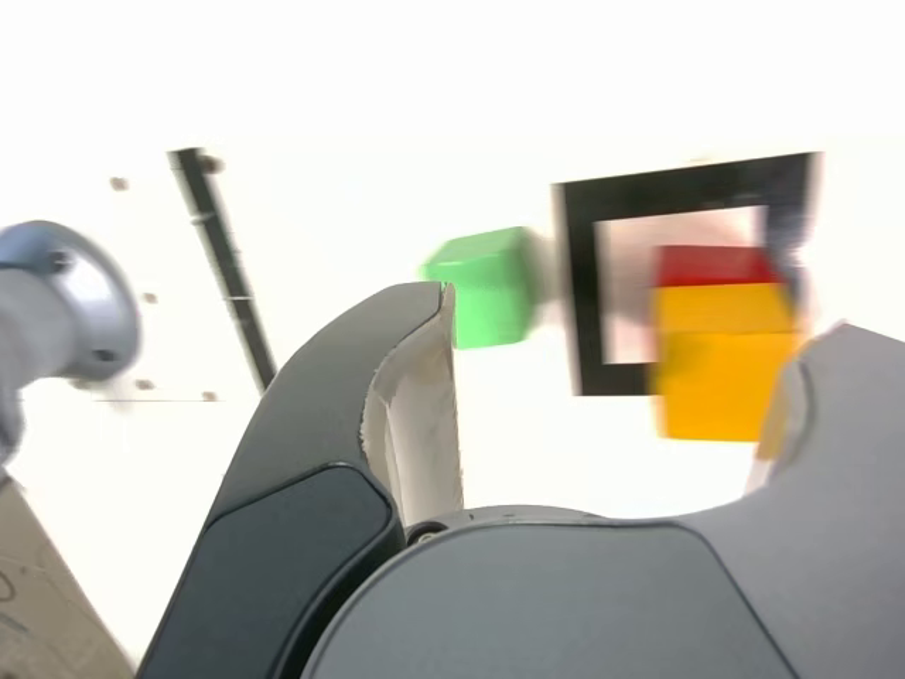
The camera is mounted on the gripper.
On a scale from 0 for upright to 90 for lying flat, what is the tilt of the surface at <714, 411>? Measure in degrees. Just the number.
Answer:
89
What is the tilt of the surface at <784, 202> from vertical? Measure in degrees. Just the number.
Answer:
89
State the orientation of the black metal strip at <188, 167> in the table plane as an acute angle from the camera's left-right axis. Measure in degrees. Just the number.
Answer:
79
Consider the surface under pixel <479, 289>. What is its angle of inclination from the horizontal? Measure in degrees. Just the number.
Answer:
1
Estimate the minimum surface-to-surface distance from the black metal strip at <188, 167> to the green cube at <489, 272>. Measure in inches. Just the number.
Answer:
4.9
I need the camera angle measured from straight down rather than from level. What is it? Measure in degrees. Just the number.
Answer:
31
